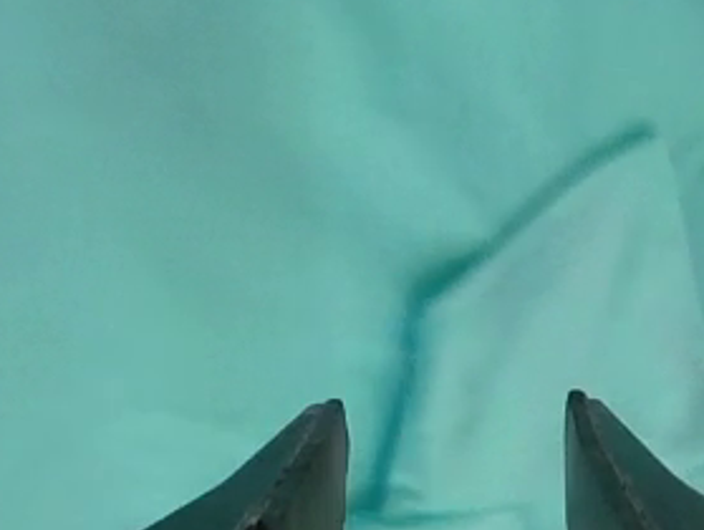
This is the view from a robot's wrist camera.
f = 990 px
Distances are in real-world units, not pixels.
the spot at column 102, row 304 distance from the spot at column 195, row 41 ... 7.3 cm
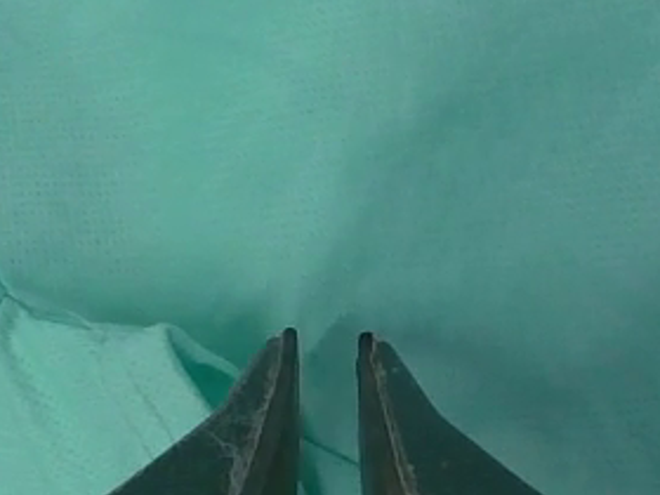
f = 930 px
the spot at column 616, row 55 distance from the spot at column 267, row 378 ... 8.1 cm
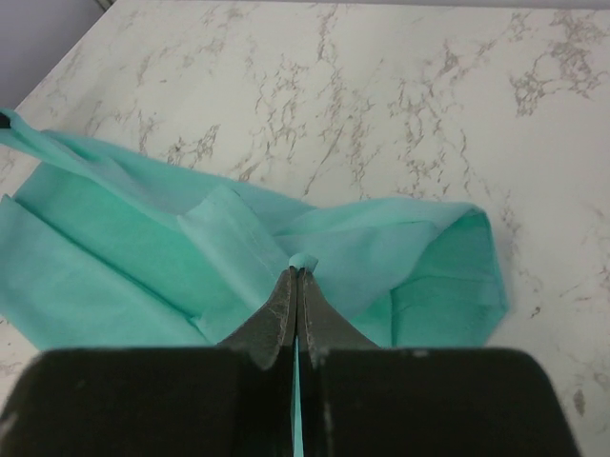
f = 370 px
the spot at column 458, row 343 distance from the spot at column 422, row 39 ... 31.8 cm
